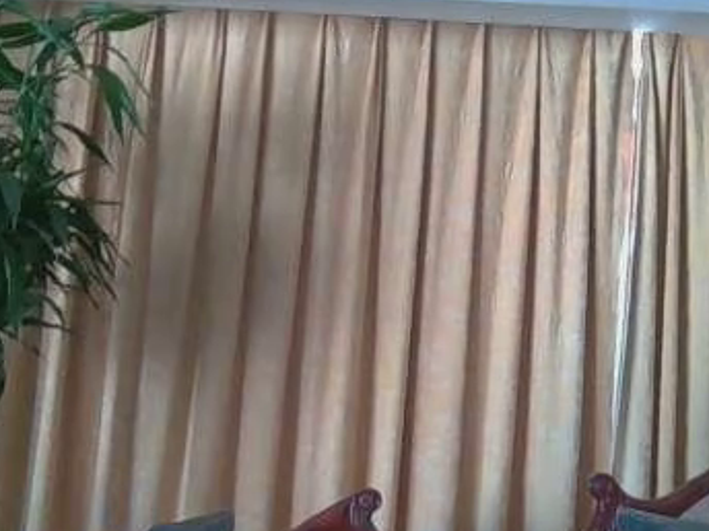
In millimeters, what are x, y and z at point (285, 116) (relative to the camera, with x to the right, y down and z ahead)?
(-218, -472, 2648)

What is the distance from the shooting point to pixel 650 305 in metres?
2.45

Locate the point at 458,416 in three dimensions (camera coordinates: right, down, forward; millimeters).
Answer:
(315, 459, 2421)

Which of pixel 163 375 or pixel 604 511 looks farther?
pixel 163 375

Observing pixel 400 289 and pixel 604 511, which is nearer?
pixel 604 511

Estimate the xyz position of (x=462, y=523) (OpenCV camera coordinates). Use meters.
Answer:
(0.325, 0.778, 2.373)

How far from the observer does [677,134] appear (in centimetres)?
256.7

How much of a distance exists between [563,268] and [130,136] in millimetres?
1430

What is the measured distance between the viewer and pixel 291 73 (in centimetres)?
267.3

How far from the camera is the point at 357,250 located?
8.384ft

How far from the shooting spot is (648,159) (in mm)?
2537

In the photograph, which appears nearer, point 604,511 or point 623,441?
point 604,511

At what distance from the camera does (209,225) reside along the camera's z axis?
102.33 inches

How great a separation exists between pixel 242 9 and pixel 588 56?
3.674 feet

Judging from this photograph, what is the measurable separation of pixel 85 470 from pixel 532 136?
68.36 inches

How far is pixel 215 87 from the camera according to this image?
2678 mm

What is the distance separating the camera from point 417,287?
99.41 inches

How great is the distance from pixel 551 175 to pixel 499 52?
0.44m

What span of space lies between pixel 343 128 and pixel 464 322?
0.73m

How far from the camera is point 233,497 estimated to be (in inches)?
94.96

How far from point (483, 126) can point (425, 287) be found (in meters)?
0.55
